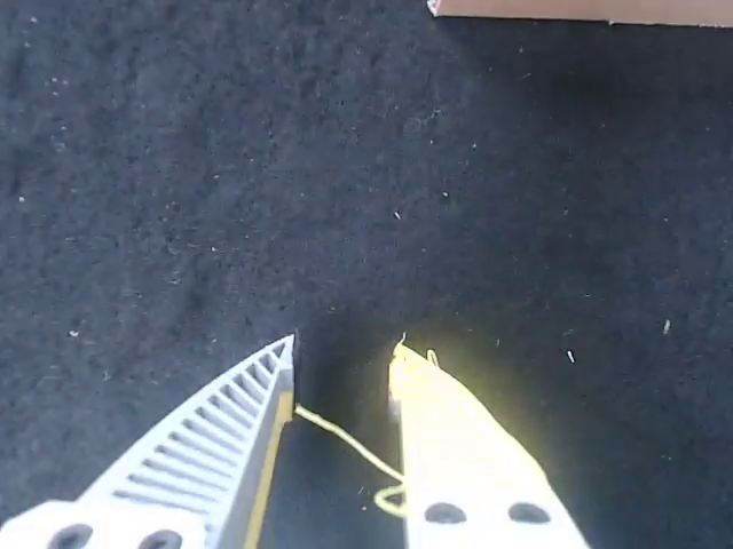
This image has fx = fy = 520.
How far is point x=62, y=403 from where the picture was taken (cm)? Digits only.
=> 15.3
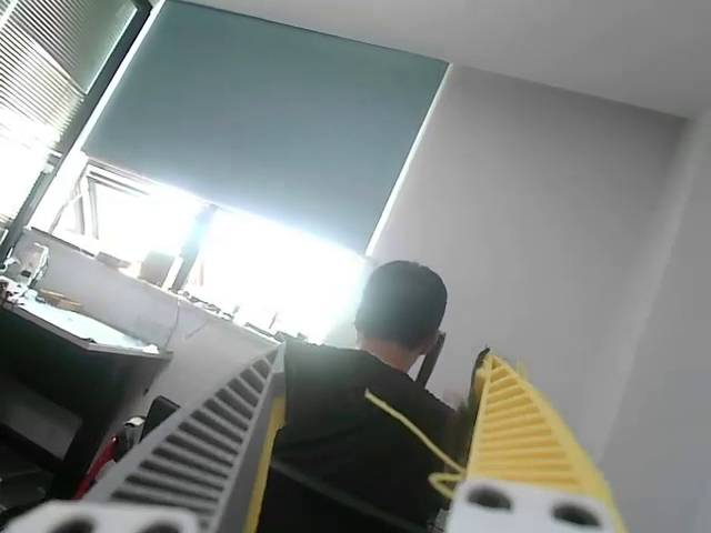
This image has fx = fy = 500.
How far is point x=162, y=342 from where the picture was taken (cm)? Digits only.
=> 202.8
